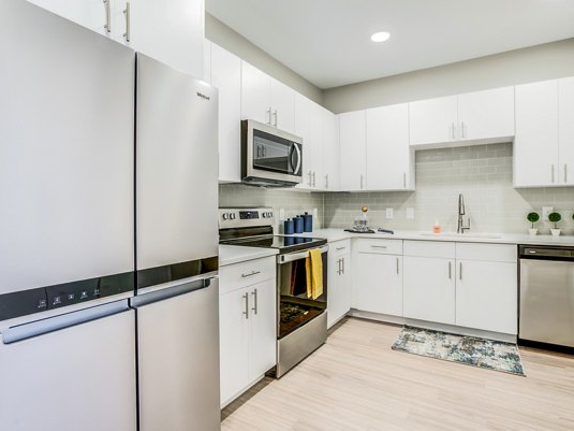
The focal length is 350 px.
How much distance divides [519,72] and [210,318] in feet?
11.9

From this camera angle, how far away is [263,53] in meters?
3.33

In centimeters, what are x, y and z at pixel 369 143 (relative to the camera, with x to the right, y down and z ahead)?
(90, -78, 383)

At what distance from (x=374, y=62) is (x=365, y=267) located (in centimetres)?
207

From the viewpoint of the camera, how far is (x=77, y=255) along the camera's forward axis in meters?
1.05

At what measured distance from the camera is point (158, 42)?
1.45 meters

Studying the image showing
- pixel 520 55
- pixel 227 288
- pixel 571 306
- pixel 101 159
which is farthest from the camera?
pixel 520 55

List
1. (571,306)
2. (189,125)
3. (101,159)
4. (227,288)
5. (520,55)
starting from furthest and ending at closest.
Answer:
(520,55) > (571,306) > (227,288) > (189,125) > (101,159)

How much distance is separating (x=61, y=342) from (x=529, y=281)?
3.21m

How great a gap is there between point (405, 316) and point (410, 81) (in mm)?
2493

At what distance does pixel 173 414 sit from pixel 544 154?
11.2 feet

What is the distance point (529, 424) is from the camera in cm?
193

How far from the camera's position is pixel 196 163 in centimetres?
148

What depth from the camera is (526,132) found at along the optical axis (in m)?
3.11

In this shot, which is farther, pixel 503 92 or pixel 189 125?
pixel 503 92

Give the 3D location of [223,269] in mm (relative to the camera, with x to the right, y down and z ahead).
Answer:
(-342, 289, 1875)

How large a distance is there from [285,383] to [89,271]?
1.69m

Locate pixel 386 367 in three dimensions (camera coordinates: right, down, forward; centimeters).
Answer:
(73, 111, 259)

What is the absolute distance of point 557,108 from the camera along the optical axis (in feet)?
9.84

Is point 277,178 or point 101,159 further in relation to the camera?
point 277,178

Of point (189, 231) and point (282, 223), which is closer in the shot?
point (189, 231)

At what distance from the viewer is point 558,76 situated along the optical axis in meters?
3.23

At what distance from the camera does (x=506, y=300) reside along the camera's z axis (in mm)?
2976
